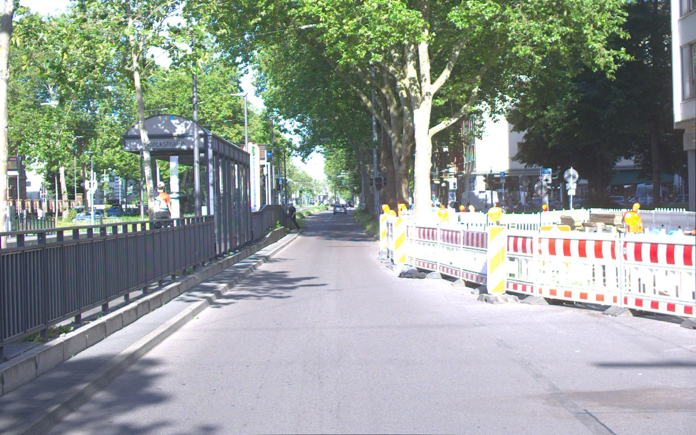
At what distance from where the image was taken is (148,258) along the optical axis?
626 inches

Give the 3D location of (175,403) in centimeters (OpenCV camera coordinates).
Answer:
(-129, 143, 942)

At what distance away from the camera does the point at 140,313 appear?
1440 cm

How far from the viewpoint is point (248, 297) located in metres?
19.6

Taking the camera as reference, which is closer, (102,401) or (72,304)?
(102,401)

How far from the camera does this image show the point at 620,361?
11.9 m

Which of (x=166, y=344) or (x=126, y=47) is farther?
(x=126, y=47)

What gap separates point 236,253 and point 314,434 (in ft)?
62.6

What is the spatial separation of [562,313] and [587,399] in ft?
23.9

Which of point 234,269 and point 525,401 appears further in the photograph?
point 234,269

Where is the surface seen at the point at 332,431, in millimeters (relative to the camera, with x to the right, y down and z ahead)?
(-86, 1453, 8306)

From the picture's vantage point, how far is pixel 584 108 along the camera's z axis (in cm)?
6018

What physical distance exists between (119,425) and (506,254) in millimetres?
11351

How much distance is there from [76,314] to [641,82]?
51.9 metres

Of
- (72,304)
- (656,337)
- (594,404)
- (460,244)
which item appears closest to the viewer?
(594,404)

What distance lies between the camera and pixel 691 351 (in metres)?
12.6

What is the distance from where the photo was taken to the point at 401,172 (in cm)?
6890

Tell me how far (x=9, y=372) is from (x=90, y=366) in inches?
67.2

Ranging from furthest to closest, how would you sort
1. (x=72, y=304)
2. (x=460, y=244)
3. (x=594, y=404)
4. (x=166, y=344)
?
1. (x=460, y=244)
2. (x=166, y=344)
3. (x=72, y=304)
4. (x=594, y=404)

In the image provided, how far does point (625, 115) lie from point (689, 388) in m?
50.0

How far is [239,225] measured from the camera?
95.5ft

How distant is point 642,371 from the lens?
440 inches

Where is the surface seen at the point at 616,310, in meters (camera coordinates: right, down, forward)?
(3.67, 1.32, 16.87)
